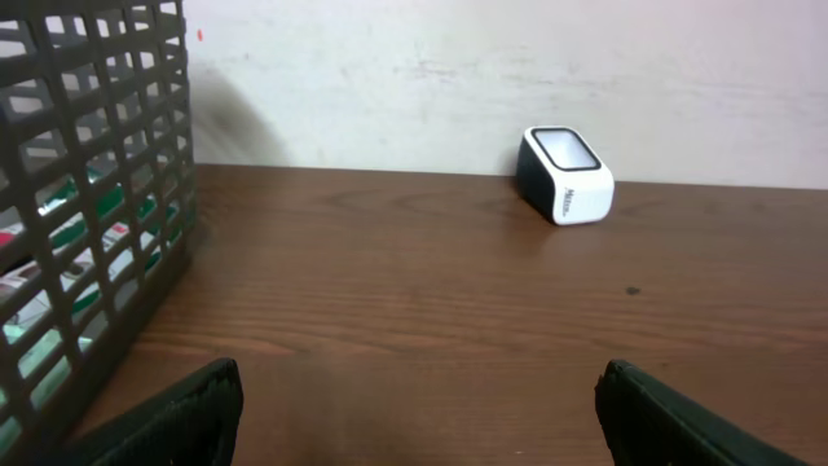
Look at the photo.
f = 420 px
> the small white box how wide
Answer in centimeters. Reply in plain English.
Something like 11.9 cm.
